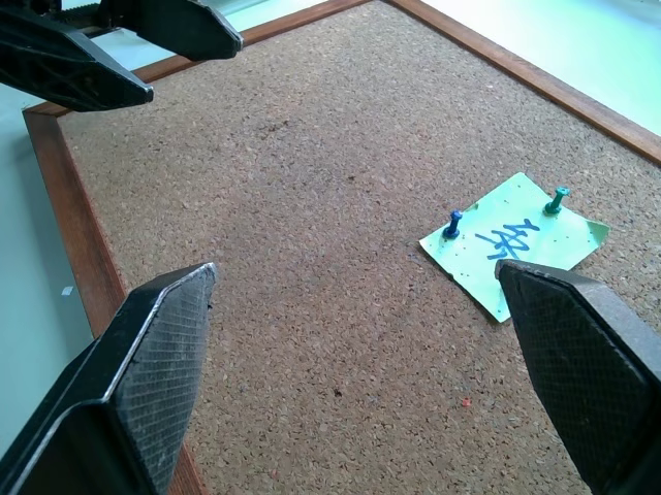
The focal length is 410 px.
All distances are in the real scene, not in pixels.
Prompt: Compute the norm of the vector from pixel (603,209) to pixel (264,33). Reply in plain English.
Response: As the crow flies, pixel (603,209) to pixel (264,33) is 25.7 cm.

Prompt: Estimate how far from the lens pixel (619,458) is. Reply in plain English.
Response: Pixel (619,458) sits 6.2 cm from the camera.

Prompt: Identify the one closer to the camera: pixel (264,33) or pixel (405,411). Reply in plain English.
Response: Of the two, pixel (264,33) and pixel (405,411), the one nearest the camera is pixel (405,411).

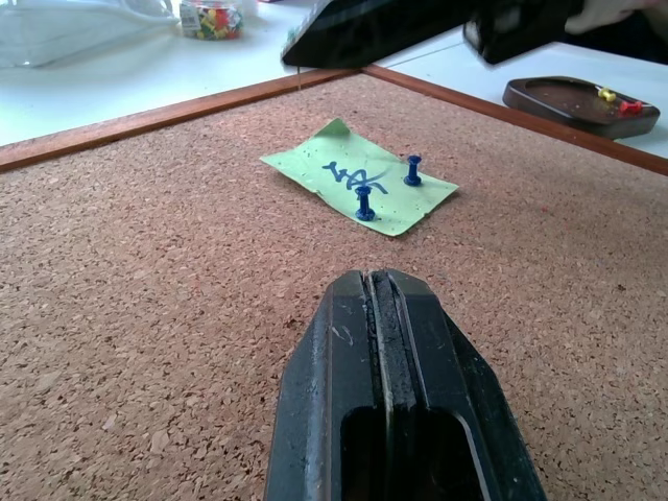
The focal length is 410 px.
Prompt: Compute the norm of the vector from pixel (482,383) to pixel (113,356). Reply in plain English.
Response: As the crow flies, pixel (482,383) to pixel (113,356) is 8.9 cm.

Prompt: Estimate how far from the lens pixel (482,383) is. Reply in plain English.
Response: Pixel (482,383) sits 6.5 cm from the camera.

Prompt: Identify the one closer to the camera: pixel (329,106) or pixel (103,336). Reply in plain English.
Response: Of the two, pixel (329,106) and pixel (103,336), the one nearest the camera is pixel (103,336).

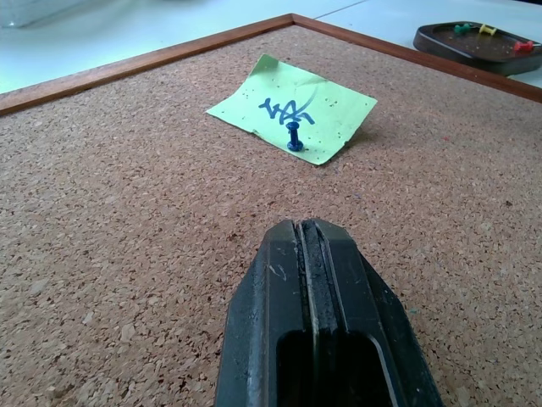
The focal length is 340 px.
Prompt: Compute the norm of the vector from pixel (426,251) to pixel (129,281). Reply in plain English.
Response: As the crow flies, pixel (426,251) to pixel (129,281) is 10.0 cm.

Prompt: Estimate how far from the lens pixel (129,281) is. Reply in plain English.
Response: Pixel (129,281) sits 10.2 cm from the camera.

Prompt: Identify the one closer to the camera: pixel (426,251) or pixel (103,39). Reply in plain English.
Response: Of the two, pixel (426,251) and pixel (103,39), the one nearest the camera is pixel (426,251).

